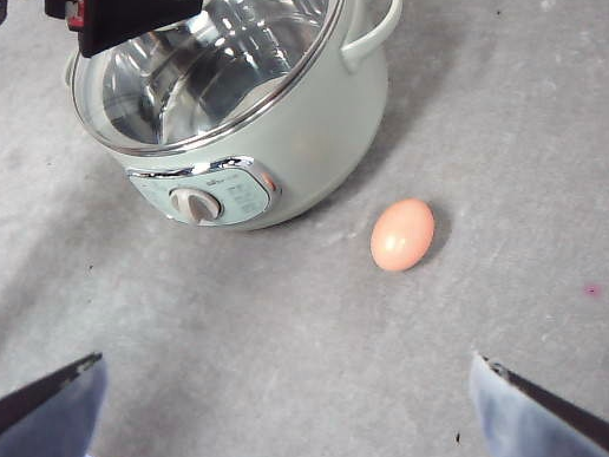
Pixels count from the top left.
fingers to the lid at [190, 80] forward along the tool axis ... 41 cm
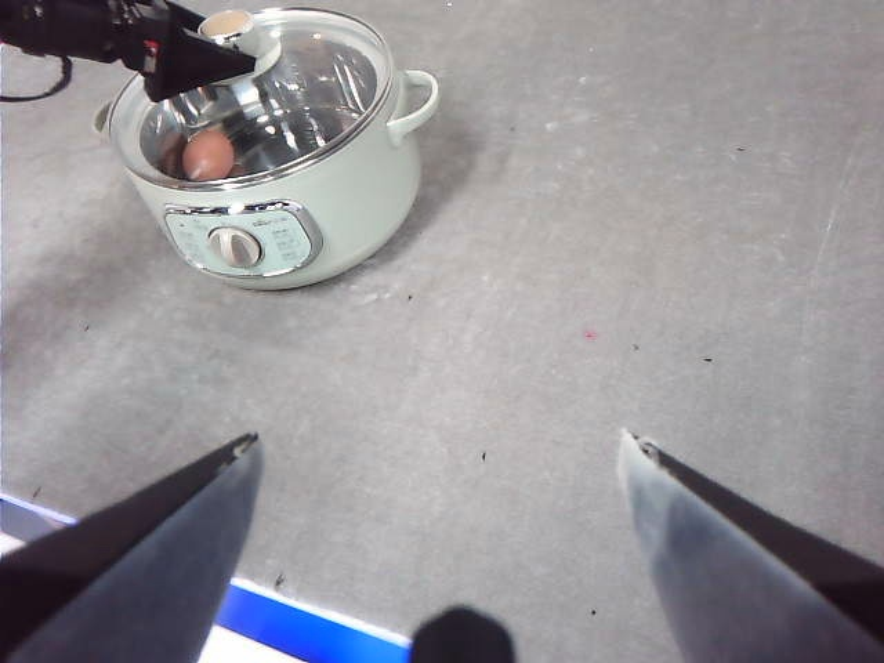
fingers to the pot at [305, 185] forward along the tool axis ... 36 cm
